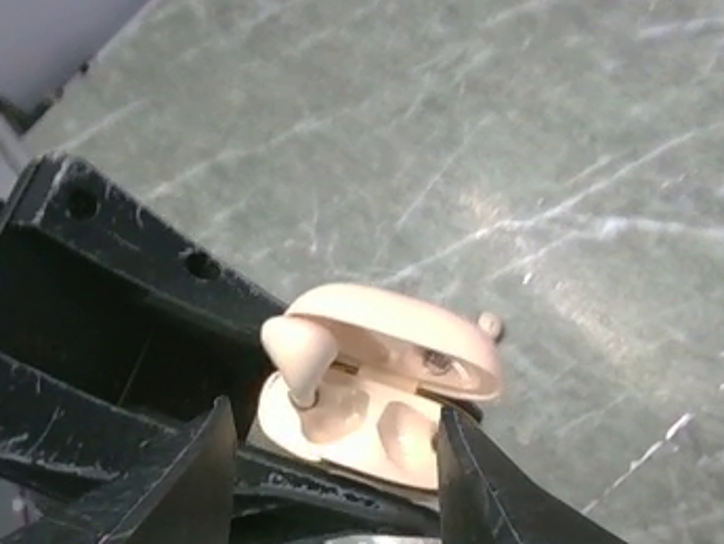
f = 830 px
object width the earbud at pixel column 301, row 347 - 14 mm
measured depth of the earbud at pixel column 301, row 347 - 183 mm
